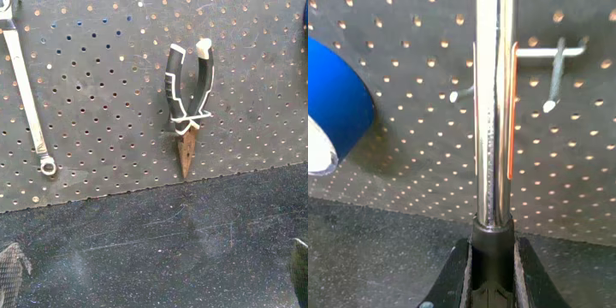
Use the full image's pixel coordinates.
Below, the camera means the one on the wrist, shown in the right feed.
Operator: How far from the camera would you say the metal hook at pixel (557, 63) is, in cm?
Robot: Somewhere near 14.2 centimetres.
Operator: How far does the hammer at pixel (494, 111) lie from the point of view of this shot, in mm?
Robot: 71 millimetres from the camera.
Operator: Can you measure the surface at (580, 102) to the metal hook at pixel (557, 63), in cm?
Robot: It's about 3.4 centimetres.
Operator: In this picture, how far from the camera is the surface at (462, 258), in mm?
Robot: About 82 millimetres.
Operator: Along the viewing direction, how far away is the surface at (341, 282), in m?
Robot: The surface at (341, 282) sits about 0.347 metres away.
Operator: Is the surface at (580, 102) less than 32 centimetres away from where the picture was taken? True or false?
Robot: true
